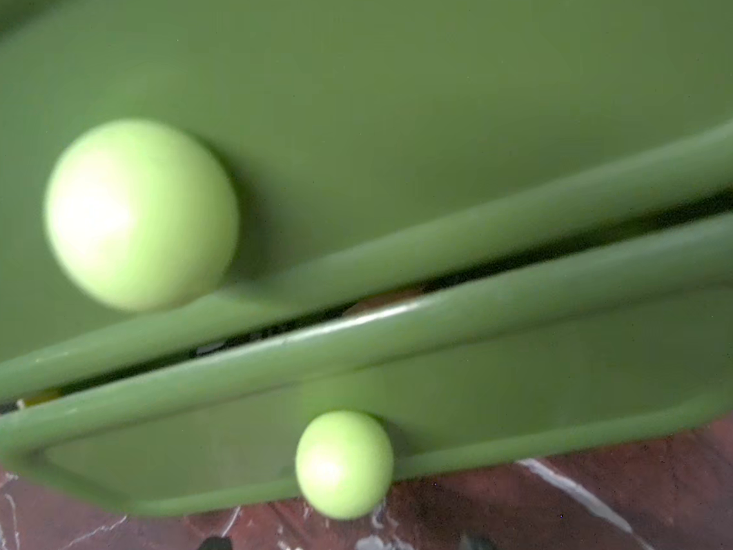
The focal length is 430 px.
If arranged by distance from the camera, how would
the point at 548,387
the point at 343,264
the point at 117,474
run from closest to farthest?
the point at 343,264 < the point at 548,387 < the point at 117,474

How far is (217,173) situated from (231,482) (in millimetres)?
98

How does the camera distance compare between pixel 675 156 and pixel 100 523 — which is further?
pixel 100 523

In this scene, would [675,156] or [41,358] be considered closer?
[675,156]

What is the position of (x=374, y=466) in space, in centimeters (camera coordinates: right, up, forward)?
(0.2, -4.0, 9.4)

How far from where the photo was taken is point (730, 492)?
0.363 ft

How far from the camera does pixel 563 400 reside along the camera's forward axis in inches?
3.95

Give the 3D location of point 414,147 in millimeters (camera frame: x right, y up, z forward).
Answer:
(7, 17, 65)

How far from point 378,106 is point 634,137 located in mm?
37

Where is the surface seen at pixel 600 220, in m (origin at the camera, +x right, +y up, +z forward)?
(0.037, 0.008, 0.072)

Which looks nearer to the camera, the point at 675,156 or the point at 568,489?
the point at 675,156

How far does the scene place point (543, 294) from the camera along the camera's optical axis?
7.8cm

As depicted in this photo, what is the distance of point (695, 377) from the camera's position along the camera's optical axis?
0.096m

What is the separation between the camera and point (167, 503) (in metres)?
0.134

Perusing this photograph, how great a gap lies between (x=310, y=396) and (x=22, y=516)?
0.183 m

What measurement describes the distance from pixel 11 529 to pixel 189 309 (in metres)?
0.187

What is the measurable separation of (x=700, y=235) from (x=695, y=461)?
0.251 ft

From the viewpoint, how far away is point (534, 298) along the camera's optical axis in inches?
3.08

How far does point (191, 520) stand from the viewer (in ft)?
0.504

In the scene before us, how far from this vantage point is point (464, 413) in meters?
0.103

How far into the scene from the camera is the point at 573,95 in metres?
0.062

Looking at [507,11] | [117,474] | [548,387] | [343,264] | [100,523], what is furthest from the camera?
[100,523]

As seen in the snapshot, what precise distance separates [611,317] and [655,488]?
6.4cm
